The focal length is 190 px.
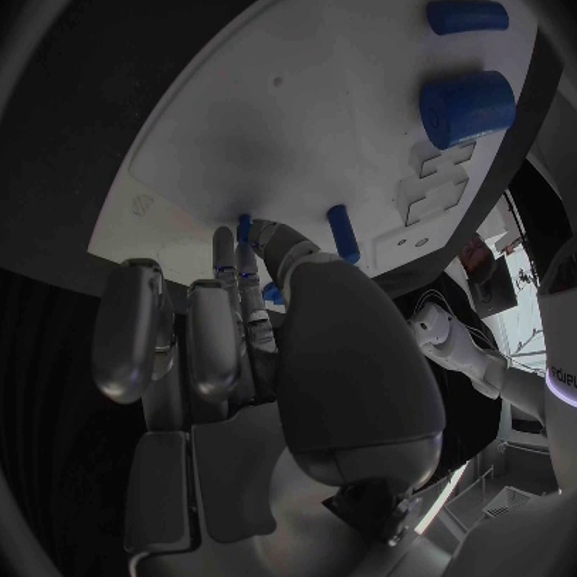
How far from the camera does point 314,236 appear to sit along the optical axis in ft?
0.56

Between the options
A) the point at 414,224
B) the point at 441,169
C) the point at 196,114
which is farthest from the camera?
the point at 414,224

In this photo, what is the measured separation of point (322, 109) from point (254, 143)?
0.117ft

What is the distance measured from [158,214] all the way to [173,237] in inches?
1.05

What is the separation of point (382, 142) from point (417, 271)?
1.413 feet

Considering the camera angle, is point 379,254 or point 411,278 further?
point 411,278

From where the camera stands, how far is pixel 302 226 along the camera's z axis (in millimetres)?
153

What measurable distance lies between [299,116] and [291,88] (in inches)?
0.52

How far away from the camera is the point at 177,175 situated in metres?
0.08

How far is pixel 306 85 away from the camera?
6.4 cm

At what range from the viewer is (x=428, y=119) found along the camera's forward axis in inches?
3.06

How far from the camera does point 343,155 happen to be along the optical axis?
10.1cm

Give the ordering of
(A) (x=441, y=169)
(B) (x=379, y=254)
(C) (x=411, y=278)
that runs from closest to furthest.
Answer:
(A) (x=441, y=169)
(B) (x=379, y=254)
(C) (x=411, y=278)

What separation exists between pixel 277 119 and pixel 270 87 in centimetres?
1.4

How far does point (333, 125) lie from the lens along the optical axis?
0.08 m

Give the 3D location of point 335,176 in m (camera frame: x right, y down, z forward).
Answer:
(0.030, -0.059, 0.114)

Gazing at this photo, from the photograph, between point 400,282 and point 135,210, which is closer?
point 135,210

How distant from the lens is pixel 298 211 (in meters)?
0.14

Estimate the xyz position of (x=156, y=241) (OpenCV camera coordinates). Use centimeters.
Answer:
(-11.2, -3.2, 13.8)

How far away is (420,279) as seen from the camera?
542 millimetres

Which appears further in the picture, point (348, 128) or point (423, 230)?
point (423, 230)

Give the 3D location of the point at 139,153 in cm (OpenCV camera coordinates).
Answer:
(-7.0, -5.1, 6.5)

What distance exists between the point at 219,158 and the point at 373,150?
0.10 metres
